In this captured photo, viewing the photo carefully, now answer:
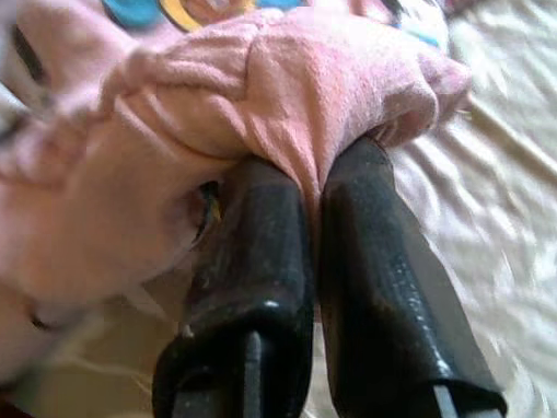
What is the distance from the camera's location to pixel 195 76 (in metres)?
0.09

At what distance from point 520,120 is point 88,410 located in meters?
0.36

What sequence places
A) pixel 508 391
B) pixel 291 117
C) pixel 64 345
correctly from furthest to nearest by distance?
pixel 64 345 > pixel 508 391 > pixel 291 117

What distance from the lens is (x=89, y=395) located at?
0.28 metres

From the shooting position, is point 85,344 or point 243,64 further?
point 85,344

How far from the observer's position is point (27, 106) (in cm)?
26.0

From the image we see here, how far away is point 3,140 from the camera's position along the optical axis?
0.26 m

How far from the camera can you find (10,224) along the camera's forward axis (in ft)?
0.79

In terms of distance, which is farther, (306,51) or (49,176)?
(49,176)

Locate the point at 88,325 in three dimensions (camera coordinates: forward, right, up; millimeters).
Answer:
(268, -115, -71)

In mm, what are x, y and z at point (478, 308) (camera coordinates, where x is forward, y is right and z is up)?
(262, 122, -60)

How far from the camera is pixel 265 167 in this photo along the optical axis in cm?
7.2

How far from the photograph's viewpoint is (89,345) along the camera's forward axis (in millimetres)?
269

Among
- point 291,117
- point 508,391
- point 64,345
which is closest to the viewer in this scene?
point 291,117

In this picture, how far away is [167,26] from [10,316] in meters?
0.20

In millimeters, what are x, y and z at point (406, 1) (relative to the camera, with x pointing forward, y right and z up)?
(318, 94, 152)

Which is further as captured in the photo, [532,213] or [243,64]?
[532,213]

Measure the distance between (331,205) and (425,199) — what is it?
251 mm

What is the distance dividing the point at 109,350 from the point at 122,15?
0.674ft

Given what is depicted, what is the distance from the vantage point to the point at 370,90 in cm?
8.1

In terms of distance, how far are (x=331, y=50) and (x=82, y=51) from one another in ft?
0.74

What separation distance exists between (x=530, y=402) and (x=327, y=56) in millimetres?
245

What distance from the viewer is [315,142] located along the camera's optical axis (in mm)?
72
